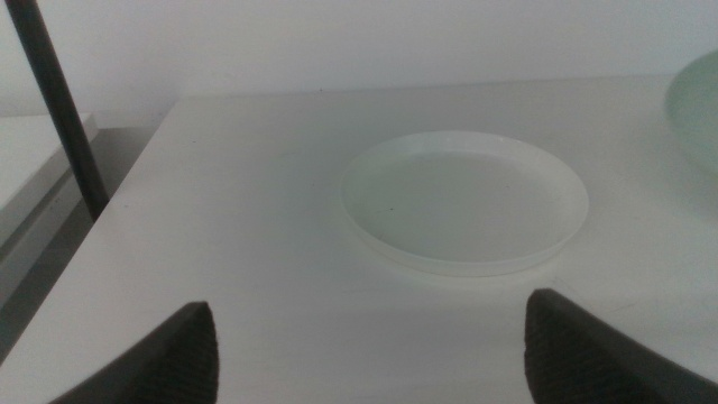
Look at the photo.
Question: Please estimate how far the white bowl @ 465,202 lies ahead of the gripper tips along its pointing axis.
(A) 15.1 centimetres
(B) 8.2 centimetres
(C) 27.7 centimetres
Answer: (C)

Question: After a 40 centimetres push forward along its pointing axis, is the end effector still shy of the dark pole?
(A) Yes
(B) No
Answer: (B)

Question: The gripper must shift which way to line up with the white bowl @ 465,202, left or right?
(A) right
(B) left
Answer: (A)

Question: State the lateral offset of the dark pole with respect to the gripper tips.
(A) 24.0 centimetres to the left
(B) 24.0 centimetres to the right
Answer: (A)

